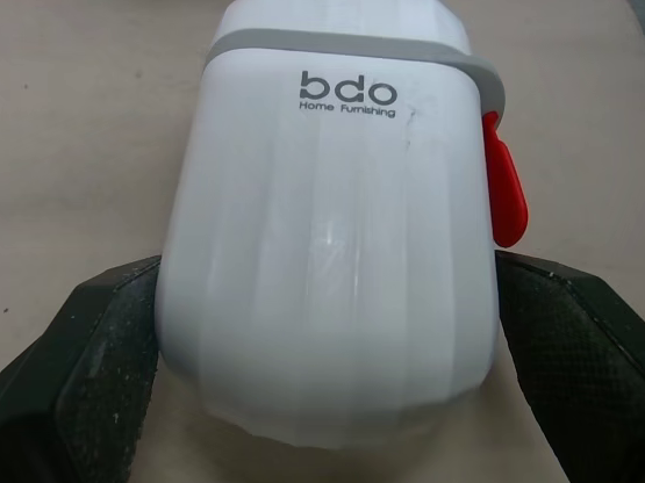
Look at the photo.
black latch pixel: black latch not visible
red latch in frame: yes
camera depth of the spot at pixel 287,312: 2.7 in
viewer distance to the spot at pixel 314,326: 2.7 in
